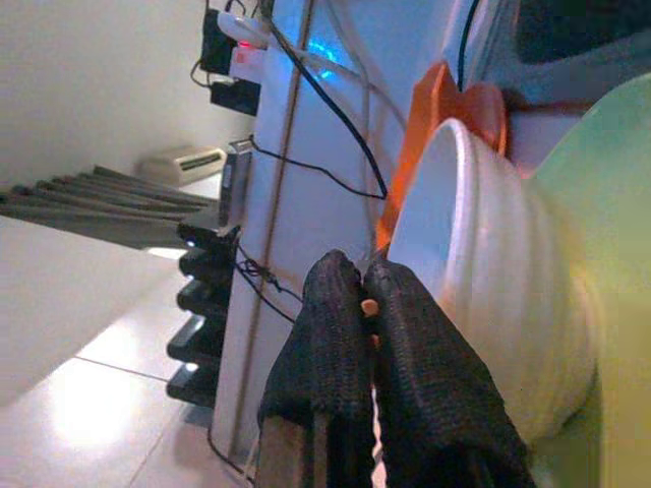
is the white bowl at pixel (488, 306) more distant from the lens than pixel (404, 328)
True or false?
true
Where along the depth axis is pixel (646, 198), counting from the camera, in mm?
114 millimeters
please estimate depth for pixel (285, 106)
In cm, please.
49.0 centimeters
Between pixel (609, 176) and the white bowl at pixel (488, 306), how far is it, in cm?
6.5 centimeters
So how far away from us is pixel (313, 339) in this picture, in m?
0.068 meters
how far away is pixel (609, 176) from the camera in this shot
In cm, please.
13.1 centimeters
